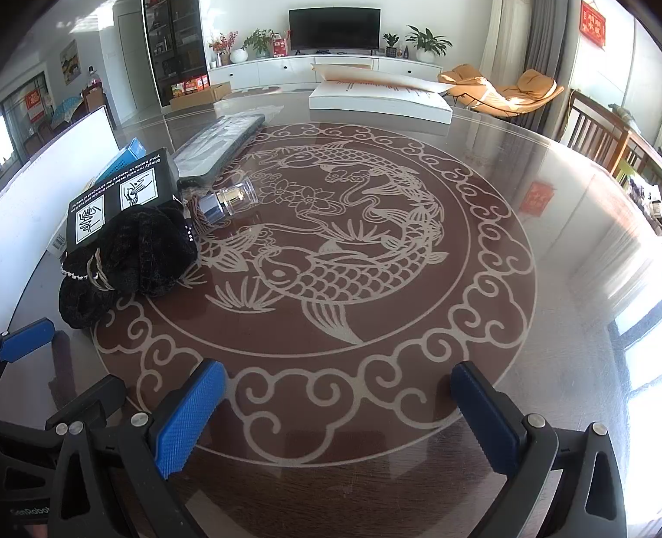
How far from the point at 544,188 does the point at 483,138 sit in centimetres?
11.6

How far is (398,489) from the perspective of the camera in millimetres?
77

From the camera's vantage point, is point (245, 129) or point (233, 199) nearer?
point (233, 199)

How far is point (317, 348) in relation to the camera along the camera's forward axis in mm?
118

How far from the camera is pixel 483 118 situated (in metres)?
0.365

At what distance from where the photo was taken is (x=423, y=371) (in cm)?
10.9

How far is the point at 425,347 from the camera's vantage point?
11.7 centimetres

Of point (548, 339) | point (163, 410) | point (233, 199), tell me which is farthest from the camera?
point (233, 199)

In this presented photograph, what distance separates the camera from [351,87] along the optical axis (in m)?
0.342

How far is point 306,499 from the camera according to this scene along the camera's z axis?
0.246 ft

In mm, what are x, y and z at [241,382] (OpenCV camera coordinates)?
(-40, 50, 107)

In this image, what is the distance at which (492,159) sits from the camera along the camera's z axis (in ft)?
0.823

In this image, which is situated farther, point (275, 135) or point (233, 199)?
point (275, 135)

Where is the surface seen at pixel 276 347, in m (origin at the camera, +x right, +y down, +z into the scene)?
(-0.025, 0.036, 0.118)

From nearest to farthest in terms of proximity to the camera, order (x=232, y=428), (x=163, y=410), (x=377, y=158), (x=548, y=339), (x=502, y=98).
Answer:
(x=163, y=410)
(x=232, y=428)
(x=548, y=339)
(x=377, y=158)
(x=502, y=98)

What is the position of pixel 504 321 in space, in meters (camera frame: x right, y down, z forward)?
(0.096, 0.028, 0.123)

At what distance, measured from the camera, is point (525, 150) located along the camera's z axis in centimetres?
29.0

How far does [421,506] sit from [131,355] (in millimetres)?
160

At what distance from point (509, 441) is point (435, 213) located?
0.156m

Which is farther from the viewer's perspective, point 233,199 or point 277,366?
point 233,199

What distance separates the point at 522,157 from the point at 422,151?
0.549 ft

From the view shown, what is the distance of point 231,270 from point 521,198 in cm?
25.4

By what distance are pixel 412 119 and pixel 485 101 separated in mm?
1637
